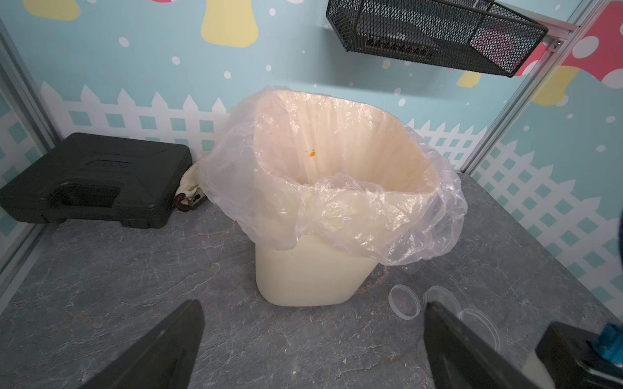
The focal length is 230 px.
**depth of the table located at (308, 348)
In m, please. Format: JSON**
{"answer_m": 0.350}

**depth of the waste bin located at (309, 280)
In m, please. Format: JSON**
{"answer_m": 0.299}

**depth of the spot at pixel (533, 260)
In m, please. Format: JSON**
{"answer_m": 0.583}

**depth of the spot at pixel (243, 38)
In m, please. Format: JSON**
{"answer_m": 0.447}

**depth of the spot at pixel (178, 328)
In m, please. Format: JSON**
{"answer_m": 0.082}

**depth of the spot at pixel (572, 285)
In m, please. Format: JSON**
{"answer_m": 0.553}

